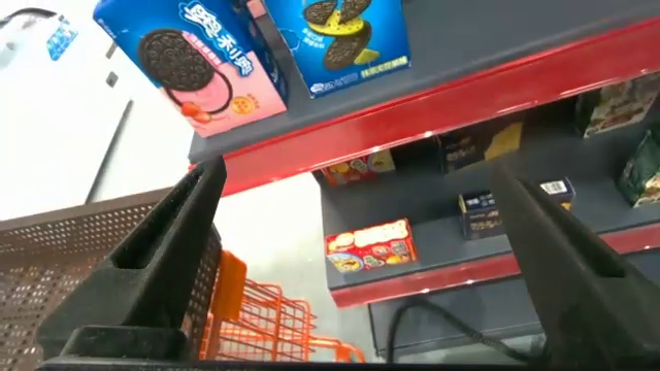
<question>How far off is pixel (175, 80) from whoever took this picture (centimetres)? Answer in a sentence.</question>
<answer>It's roughly 28.1 cm from the lens.</answer>
<question>distance from camera to pixel (187, 29) (centimetres)? Answer in a sentence.</question>
<answer>The camera is 24.5 cm from pixel (187, 29).</answer>
<question>How far is pixel (147, 196) from me, looking through this camera (centimetres)? Tell me briefly.</question>
<answer>Close to 43.0 cm.</answer>
<question>Please tell me whether pixel (548, 242) or pixel (330, 353) is farther from the camera. Tell me briefly.</question>
<answer>Pixel (330, 353), by depth.</answer>
<question>Can you estimate how far pixel (187, 29) is from pixel (175, 80) (centimetres)? Tell me briefly.</question>
<answer>roughly 5.0 cm</answer>
<question>Report the depth value at pixel (327, 87). In centimetres, please. Answer in a sentence.</question>
<answer>I'd estimate 30.3 cm.</answer>
<question>what depth is pixel (468, 347) at
In centimetres, please. Answer in a sentence.</question>
<answer>That's 98.5 cm.</answer>
